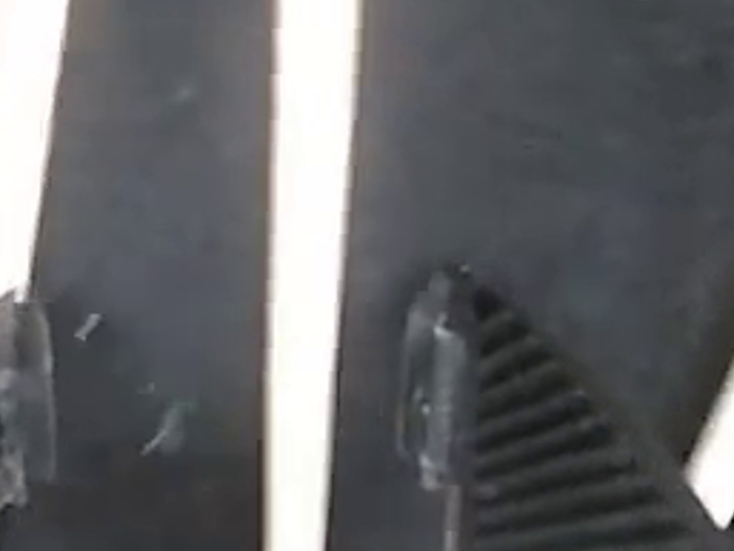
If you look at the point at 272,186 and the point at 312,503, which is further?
the point at 312,503

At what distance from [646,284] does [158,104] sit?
0.166ft

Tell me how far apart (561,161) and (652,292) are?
0.018 meters

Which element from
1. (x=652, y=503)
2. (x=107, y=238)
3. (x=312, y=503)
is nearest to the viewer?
(x=652, y=503)

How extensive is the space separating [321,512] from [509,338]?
0.119 ft

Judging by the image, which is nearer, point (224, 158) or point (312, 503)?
point (224, 158)

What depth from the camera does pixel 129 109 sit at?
11.4 cm

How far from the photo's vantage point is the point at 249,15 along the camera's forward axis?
0.363 feet

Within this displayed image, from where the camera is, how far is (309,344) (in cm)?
13.1

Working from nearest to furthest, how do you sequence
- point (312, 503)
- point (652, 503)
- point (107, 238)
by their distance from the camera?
point (652, 503)
point (107, 238)
point (312, 503)

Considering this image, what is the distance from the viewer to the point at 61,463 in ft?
0.444

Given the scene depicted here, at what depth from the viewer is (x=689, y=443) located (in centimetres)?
14.5

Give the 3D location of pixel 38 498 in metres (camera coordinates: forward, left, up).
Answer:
(0.138, 0.035, -0.024)

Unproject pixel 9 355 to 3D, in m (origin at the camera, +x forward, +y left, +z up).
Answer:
(0.119, 0.033, -0.008)

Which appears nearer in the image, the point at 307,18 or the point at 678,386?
the point at 307,18

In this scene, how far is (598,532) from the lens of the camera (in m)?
0.099

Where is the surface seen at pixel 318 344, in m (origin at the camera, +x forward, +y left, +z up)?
(0.131, 0.005, -0.007)

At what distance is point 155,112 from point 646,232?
4.8 cm

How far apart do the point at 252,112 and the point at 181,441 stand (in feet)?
0.127

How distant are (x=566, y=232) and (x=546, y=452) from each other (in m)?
0.028

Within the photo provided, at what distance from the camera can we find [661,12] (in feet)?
0.382

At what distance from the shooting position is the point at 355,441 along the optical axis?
13.9cm

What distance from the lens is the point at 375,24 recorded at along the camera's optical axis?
0.113 m
